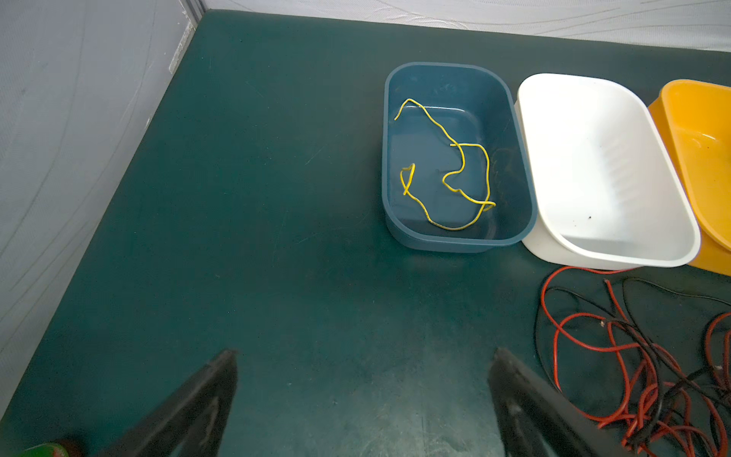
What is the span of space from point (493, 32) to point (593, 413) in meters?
0.568

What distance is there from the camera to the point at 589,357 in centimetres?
27.6

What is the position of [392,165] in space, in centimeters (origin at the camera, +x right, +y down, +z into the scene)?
(4.4, -7.2, 36.1)

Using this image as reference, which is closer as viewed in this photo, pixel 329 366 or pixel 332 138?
pixel 329 366

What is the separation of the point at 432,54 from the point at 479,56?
8.4 centimetres

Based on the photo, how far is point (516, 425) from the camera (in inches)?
3.19

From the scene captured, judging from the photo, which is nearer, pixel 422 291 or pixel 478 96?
pixel 422 291

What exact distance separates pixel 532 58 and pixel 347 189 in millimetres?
421

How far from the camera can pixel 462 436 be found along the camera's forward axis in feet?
0.814

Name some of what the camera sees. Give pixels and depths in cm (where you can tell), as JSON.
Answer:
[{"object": "blue bin", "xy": [455, 245], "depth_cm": 26.4}, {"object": "yellow cable", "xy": [466, 158]}]

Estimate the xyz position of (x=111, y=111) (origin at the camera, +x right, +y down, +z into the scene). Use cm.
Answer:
(-35.6, -14.4, 36.5)

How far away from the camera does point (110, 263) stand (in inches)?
12.11

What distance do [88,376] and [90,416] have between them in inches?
1.41

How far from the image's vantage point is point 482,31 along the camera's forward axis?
19.39 inches

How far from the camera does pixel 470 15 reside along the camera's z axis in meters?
0.487

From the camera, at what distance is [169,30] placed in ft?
1.495

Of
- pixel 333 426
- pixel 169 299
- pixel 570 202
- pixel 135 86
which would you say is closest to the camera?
pixel 333 426

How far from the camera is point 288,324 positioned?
11.21 inches
